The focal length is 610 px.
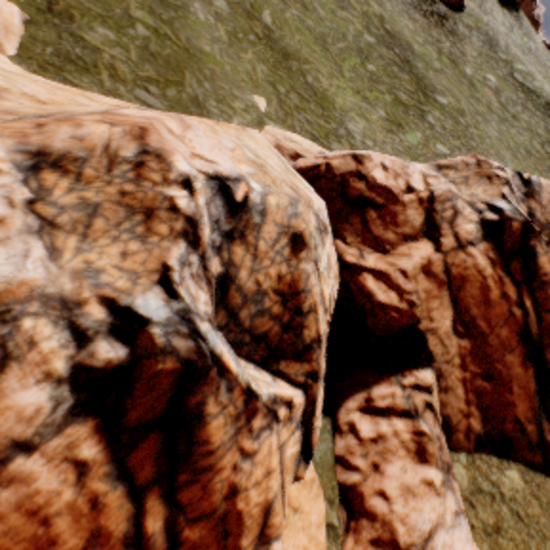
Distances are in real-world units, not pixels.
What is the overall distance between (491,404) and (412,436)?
4.54 m

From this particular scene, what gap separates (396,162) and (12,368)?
15.9 metres

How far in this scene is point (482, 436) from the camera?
21.3m

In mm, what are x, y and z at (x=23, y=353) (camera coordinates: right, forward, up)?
(-3633, 10364, -1021)

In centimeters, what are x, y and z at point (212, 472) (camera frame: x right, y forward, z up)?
(-104, 1294, -361)

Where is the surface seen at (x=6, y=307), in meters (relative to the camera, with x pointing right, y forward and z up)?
(-3.87, 10.22, -0.34)

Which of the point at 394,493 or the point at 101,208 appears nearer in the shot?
the point at 101,208

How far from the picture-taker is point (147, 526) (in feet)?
40.5

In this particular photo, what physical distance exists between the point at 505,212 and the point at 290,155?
32.0ft

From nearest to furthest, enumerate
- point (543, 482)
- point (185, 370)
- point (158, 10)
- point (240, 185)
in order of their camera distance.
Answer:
point (185, 370), point (240, 185), point (543, 482), point (158, 10)

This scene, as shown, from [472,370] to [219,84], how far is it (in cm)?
1625

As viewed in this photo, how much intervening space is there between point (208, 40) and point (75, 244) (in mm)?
20249

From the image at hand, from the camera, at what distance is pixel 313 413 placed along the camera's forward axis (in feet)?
53.5

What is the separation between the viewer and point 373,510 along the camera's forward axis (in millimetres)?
17391

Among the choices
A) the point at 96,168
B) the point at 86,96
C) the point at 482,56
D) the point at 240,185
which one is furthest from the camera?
the point at 482,56

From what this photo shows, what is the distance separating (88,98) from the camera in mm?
19901

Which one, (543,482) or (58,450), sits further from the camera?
(543,482)

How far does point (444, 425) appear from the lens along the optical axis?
20626 millimetres

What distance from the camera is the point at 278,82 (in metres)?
30.5

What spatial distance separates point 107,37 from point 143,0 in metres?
3.95

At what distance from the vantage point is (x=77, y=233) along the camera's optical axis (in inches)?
462

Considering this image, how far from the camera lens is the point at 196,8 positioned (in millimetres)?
29764

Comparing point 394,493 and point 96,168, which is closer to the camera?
point 96,168
